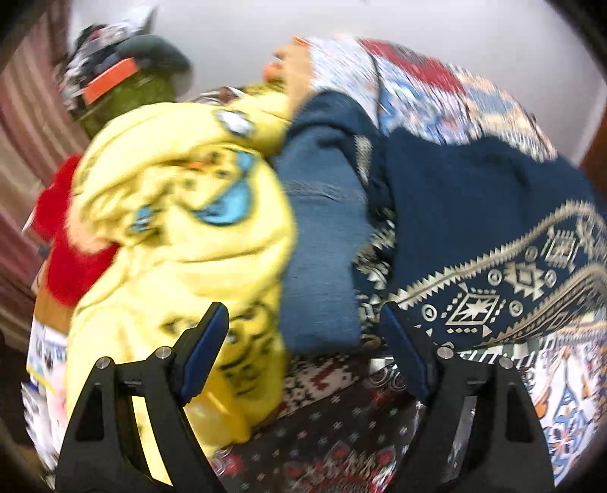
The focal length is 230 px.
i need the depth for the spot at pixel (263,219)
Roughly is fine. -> Depth: 6 in.
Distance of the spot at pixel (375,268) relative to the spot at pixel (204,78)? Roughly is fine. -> I get 56 in.
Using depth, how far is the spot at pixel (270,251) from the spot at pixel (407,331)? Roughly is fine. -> That's roughly 4 in.
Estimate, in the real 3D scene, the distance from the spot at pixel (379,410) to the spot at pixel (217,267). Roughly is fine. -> Roughly 6 in.
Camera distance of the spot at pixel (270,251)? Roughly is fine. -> Estimated at 6 in.
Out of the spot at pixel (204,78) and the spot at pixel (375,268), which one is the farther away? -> Looks like the spot at pixel (204,78).
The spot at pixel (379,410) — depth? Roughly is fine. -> Somewhere near 5 in.
